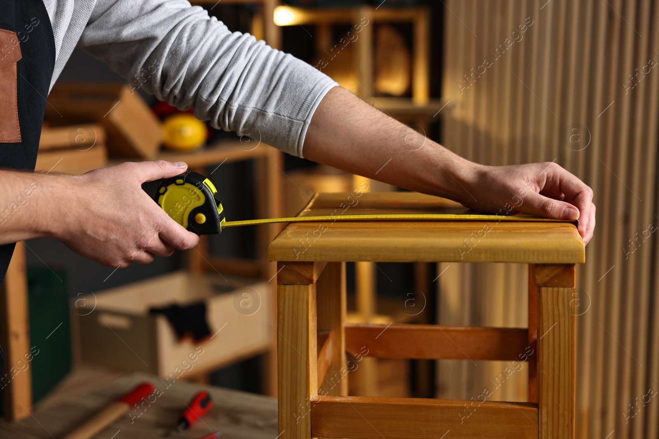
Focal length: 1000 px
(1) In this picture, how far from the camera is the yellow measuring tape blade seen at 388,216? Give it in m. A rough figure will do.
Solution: 1.06 m
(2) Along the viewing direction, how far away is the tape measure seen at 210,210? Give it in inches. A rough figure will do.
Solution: 41 in
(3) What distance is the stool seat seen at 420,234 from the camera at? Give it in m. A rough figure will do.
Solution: 0.99 m
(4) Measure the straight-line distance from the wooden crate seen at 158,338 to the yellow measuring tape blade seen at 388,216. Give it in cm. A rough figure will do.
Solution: 92 cm
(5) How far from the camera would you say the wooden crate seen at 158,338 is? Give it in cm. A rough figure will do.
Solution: 186 cm
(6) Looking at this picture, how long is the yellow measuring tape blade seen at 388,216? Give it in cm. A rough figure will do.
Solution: 37 cm
